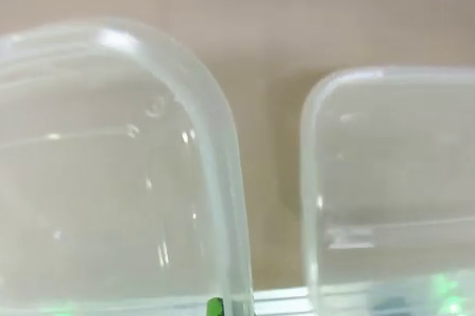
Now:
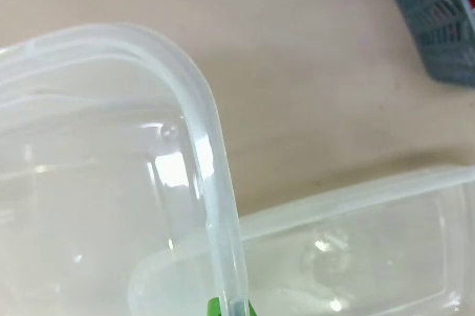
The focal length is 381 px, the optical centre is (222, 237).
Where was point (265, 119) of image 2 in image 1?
[417, 4]
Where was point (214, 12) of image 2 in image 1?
out of view
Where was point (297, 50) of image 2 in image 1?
out of view
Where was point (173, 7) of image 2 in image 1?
out of view
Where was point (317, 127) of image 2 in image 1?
[455, 25]
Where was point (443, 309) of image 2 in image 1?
out of view
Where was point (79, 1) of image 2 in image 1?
out of view
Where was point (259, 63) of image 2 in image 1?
out of view
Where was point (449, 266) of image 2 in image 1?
out of view
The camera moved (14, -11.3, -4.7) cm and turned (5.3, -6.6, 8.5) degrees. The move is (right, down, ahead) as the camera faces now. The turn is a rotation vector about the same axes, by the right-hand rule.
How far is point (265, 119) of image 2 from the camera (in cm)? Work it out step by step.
In image 1: (417, 4)
Lens distortion: too large to triangulate
Depth by eye: about 31.5 cm
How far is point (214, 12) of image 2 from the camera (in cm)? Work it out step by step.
In image 1: out of view, so can't triangulate
Depth by eye: about 28.3 cm
